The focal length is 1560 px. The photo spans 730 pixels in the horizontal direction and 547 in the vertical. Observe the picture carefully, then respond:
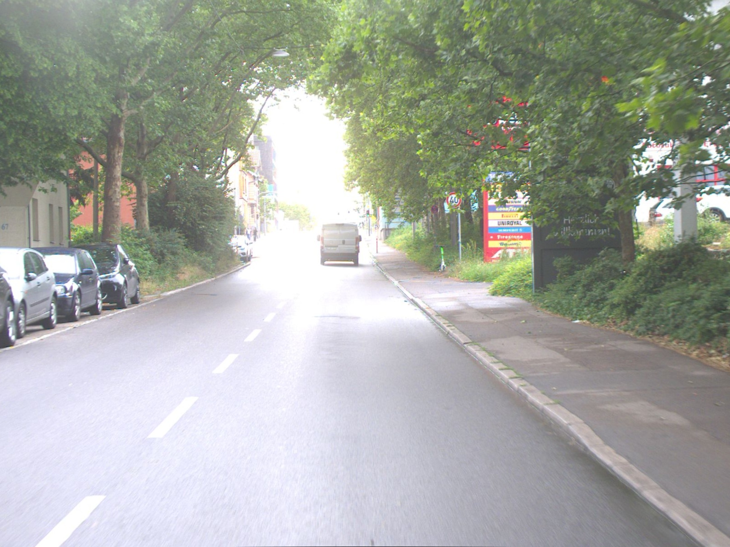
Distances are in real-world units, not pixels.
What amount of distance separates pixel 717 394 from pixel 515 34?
816cm

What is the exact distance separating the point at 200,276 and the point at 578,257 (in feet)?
66.3

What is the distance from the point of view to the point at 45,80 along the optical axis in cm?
4107

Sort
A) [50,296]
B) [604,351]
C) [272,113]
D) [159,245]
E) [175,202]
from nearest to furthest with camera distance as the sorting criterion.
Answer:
[604,351], [50,296], [159,245], [175,202], [272,113]

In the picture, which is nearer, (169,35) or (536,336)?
(536,336)

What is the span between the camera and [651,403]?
13936 millimetres

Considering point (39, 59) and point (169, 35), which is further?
point (169, 35)

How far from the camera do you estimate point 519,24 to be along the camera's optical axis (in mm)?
20958

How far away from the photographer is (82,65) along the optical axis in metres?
38.4

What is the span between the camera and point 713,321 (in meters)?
19.8

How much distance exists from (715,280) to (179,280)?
26.7 metres

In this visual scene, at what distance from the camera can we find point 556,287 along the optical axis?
37072mm

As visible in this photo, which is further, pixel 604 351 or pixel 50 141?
pixel 50 141

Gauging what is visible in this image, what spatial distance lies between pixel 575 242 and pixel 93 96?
488 inches

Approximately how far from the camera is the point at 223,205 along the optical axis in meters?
61.1

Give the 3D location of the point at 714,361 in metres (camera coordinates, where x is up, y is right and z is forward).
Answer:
(-1.00, 4.00, 17.93)

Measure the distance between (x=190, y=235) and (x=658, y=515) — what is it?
43.0 metres

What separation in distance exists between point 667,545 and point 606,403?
19.4 ft

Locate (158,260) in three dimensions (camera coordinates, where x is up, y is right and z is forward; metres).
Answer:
(0.39, -5.94, 44.88)

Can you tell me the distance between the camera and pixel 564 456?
37.2 ft

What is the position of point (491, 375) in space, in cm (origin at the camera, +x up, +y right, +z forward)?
(-118, 147, 1810)

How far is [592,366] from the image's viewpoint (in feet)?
59.1

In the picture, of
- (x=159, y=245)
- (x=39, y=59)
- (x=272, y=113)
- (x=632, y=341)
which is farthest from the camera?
(x=272, y=113)
